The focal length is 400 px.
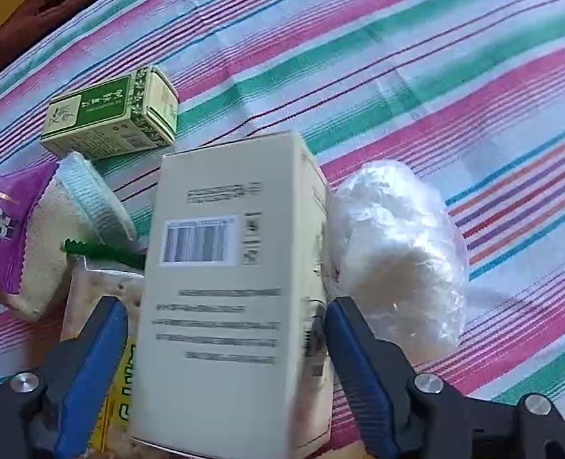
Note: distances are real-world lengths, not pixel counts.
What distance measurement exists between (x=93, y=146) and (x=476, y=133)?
0.616ft

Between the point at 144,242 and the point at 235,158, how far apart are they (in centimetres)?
8.4

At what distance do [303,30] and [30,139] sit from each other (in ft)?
0.626

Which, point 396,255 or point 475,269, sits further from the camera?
point 475,269

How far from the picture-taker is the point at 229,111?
19.2 centimetres

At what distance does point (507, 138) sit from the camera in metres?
0.153

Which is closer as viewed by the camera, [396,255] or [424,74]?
[396,255]

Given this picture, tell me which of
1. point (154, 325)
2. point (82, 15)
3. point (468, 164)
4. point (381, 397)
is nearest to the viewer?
point (381, 397)

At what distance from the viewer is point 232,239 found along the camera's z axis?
11.2 cm

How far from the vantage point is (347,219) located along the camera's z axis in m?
0.135

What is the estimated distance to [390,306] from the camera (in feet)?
0.408

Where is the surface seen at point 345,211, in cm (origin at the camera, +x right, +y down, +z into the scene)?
(2.2, -0.6, 13.6)

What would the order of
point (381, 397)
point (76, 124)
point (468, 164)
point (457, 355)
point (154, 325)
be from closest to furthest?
point (381, 397) < point (154, 325) < point (457, 355) < point (468, 164) < point (76, 124)

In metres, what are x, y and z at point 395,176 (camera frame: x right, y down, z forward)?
(0.040, -0.018, 0.134)

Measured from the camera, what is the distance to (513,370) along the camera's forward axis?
0.415 ft

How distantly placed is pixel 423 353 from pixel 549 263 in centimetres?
6.7

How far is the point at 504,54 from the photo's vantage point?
16.4 cm

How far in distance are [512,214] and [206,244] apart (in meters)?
0.120

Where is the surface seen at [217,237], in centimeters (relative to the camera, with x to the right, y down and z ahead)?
(-1.9, 0.2, 11.4)

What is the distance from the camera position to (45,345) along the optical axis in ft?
0.569

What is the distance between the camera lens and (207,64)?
206 mm

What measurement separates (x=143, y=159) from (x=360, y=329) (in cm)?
14.7

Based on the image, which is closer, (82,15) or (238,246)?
(238,246)
